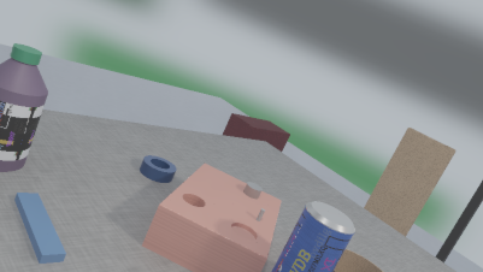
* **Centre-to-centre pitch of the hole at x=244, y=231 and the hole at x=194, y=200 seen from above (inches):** 2.8 inches
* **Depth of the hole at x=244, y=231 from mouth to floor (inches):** 0.2 inches
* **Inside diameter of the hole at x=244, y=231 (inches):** 1.3 inches
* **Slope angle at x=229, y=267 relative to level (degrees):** 90 degrees
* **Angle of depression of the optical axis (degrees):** 14 degrees
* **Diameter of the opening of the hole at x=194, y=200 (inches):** 1.2 inches
